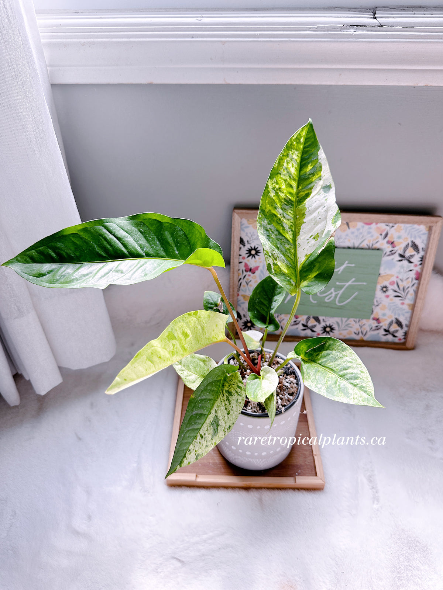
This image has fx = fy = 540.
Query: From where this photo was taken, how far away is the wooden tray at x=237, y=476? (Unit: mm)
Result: 659 mm from the camera.
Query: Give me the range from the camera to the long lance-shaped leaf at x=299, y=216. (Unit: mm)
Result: Around 489 mm.
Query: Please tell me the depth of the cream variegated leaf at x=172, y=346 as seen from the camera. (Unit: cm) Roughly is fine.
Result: About 49 cm from the camera.
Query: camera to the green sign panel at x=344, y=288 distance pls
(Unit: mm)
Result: About 772 mm.
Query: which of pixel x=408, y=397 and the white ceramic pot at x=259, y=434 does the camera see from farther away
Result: Looks like pixel x=408, y=397.
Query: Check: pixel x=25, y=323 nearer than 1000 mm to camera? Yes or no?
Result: yes
